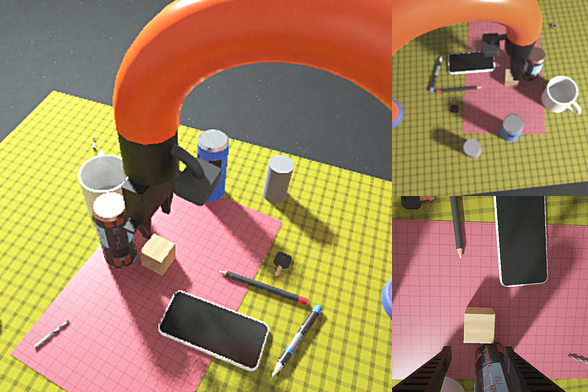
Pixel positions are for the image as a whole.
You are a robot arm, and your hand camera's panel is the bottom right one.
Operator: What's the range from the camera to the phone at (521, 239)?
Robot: 0.20 m
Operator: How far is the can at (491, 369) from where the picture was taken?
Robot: 0.15 m
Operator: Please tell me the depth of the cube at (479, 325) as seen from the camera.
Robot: 0.18 m
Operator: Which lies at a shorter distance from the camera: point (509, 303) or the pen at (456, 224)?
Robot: the pen at (456, 224)
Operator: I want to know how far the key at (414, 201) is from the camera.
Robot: 0.18 m
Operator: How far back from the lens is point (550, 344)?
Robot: 0.23 m
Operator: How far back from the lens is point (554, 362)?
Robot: 0.24 m
